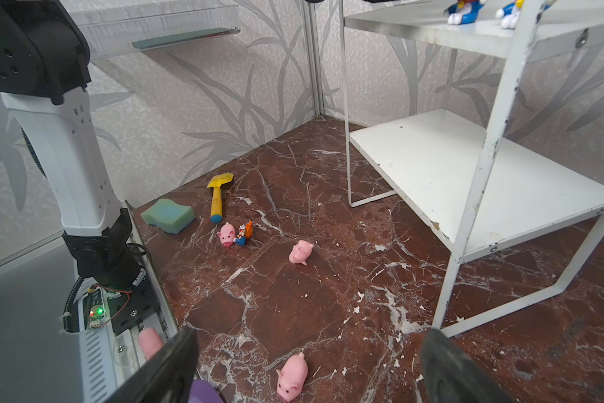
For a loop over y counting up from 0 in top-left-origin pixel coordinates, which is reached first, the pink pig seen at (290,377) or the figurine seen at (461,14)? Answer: The figurine
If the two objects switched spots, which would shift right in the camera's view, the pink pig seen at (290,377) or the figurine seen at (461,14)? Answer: The pink pig
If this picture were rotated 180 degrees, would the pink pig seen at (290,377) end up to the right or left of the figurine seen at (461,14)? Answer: Right
